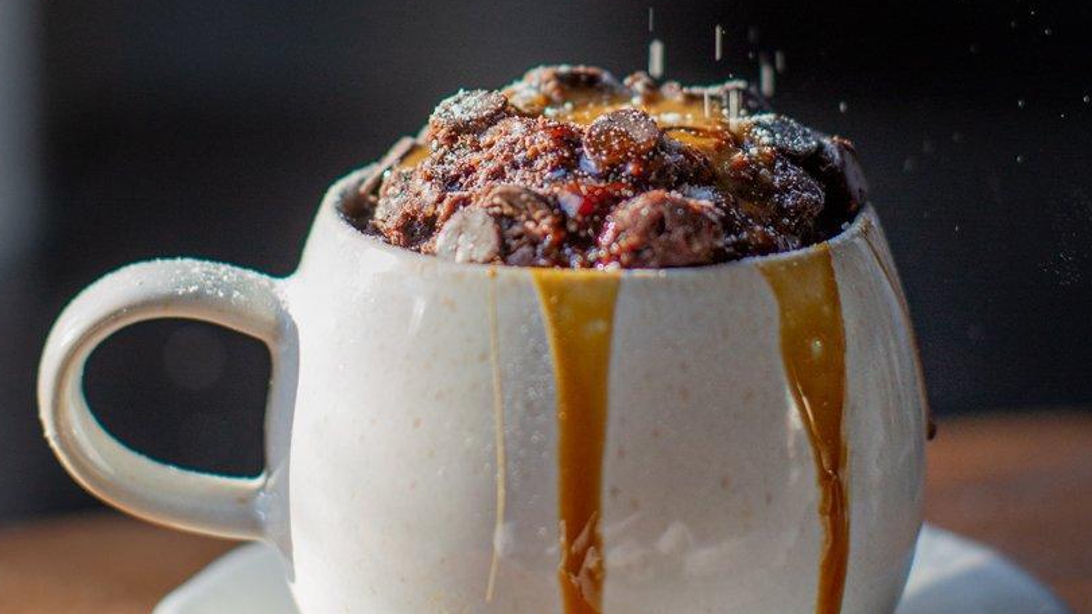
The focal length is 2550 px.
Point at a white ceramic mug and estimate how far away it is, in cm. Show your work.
Pixel: (498, 480)
Opposite edges: (39, 395), (905, 563)
Size in pixels = √((905 − 39)² + (563 − 395)²) = 882 px
True size ≈ 13.1 cm
Depth = focal length × true size / size in pixels = 2550 × 13.1 / 882 = 37.9 cm
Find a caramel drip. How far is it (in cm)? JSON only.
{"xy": [582, 517], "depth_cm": 36.7}
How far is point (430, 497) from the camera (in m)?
0.372
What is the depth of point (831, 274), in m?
0.379
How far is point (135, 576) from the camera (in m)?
0.516
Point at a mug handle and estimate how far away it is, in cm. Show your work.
Pixel: (120, 461)
Opposite edges: (156, 521), (162, 260)
Size in pixels = √((162 − 156)² + (521 − 260)²) = 261 px
True size ≈ 4.1 cm
Depth = focal length × true size / size in pixels = 2550 × 4.1 / 261 = 40.1 cm
